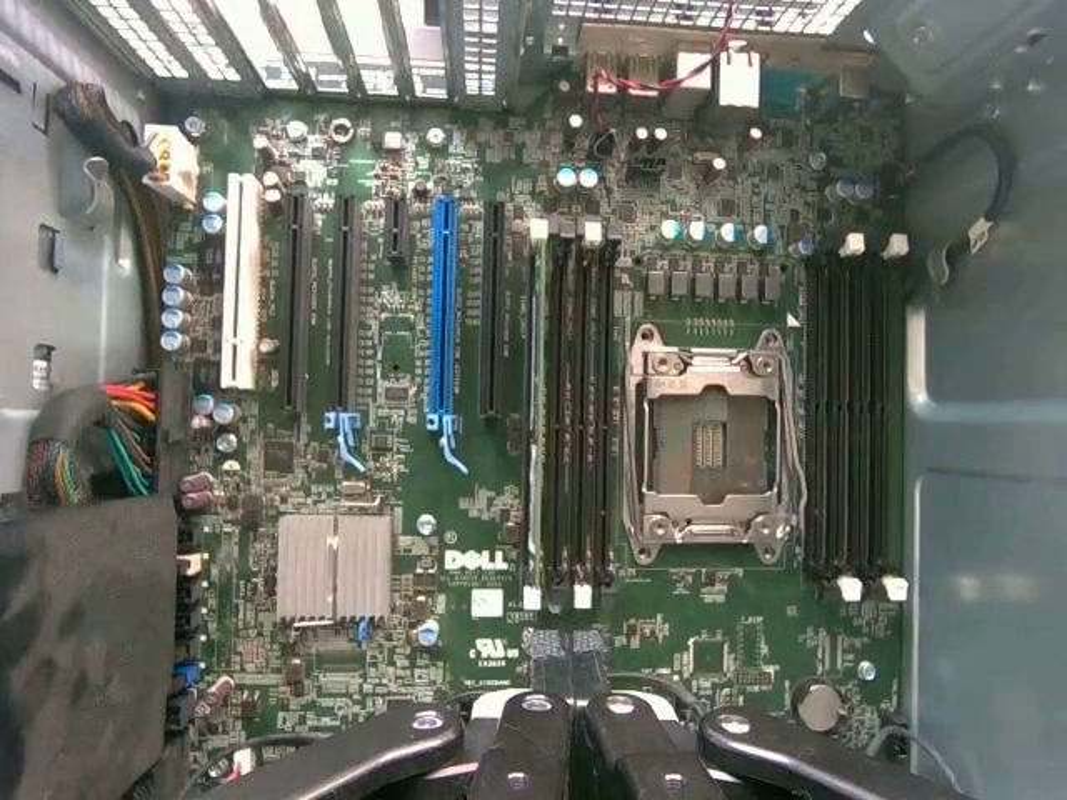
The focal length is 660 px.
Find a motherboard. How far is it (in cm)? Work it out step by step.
Position in the image: (494, 350)
Opposite edges: (194, 422), (809, 416)
Span in pixels = sqrt((809 - 194)^2 + (422 - 416)^2) = 615 px
True span ≈ 25.9 cm
Distance = focal length * true span / span in pixels = 660 * 25.9 / 615 = 27.8 cm
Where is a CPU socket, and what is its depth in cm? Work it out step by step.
Position in the image: (706, 467)
Opposite edges: (707, 348), (710, 544)
Span in pixels = sqrt((710 - 707)^2 + (544 - 348)^2) = 196 px
True span ≈ 8.4 cm
Distance = focal length * true span / span in pixels = 660 * 8.4 / 196 = 28.3 cm
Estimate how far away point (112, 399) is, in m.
0.226
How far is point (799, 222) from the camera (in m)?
0.293
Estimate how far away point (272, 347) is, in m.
0.263
